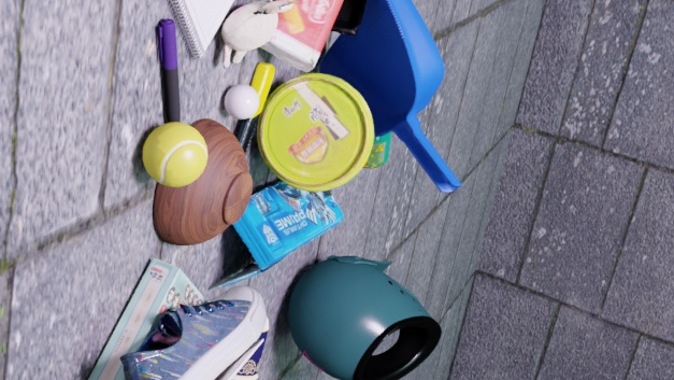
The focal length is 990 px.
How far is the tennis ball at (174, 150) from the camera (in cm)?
99.0
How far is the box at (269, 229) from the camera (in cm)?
133.5
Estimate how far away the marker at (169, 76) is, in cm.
98.8
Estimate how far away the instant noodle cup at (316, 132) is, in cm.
125.6
